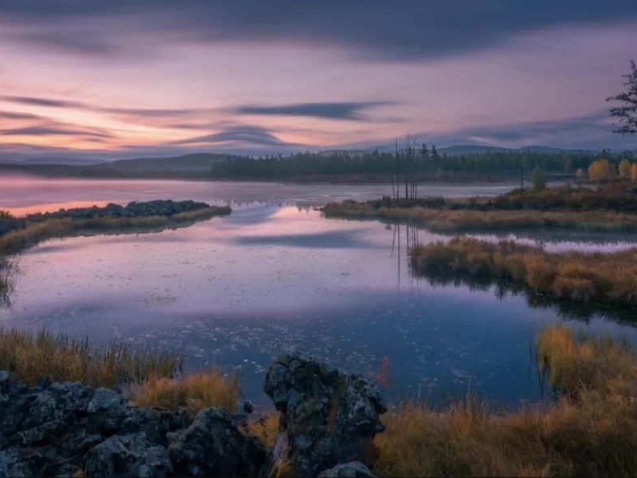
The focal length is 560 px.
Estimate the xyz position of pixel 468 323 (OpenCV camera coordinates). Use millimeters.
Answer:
(3578, 2004, 13079)

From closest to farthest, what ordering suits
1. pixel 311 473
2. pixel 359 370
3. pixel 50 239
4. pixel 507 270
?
pixel 311 473 < pixel 359 370 < pixel 507 270 < pixel 50 239

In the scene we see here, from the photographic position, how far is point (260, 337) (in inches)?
471

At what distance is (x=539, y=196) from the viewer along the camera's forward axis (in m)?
42.8

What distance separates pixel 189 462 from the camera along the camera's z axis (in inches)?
214

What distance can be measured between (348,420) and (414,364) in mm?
5227

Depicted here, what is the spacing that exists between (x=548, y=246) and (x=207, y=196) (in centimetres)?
5735

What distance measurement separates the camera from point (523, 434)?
559cm

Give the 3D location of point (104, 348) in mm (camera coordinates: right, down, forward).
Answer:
(-4140, 2113, 11093)

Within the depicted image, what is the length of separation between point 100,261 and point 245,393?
1609cm

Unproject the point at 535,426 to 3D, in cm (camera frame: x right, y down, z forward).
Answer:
(227, 196, 570)

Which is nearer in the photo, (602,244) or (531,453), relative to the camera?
(531,453)

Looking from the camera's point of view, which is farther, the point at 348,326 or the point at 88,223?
the point at 88,223

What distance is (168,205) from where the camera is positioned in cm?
4886

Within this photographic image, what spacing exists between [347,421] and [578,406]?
3.65m

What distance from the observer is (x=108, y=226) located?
37.1 metres

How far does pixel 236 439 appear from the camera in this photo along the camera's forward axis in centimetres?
562

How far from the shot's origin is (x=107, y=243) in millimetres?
29443

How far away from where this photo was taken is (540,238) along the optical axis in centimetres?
2778

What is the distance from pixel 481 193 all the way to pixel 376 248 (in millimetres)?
46660

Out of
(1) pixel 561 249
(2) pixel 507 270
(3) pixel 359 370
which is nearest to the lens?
(3) pixel 359 370

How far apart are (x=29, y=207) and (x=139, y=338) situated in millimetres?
51414
